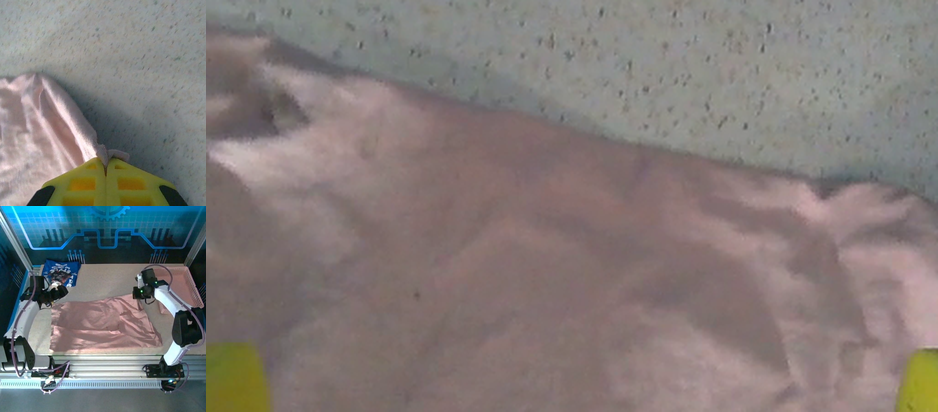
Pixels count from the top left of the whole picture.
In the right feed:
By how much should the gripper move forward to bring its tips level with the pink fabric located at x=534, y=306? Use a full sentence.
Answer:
The forward offset of the pink fabric located at x=534, y=306 from the gripper's fingertips along the gripper's axis is 151 mm.
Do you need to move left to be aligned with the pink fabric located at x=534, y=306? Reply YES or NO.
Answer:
YES.
